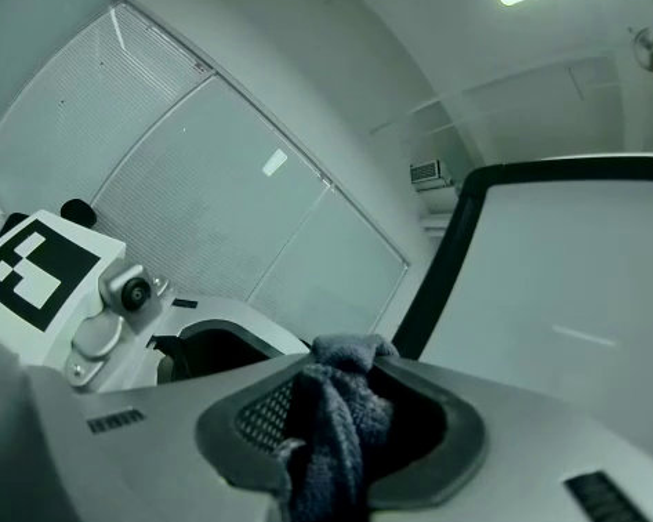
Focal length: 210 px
What's farther from the viewpoint: the spot at pixel (345, 245) or the spot at pixel (267, 224)? the spot at pixel (345, 245)
In terms of depth, which comes first from the camera: the spot at pixel (330, 195) or the spot at pixel (272, 130)? the spot at pixel (272, 130)
Could you estimate how far the spot at pixel (178, 281) is from the camera? Answer in metres. 1.12 m
Looking at this photo, what's the depth of the spot at pixel (240, 206)? Answer in metres. 1.24 m
How far off is the spot at pixel (206, 275) from whoever took this picture? Answer in metres. 1.20 m
If I drew a straight line from the spot at pixel (206, 275) to the spot at pixel (330, 195), how long would it be? Answer in metres. 1.02 m
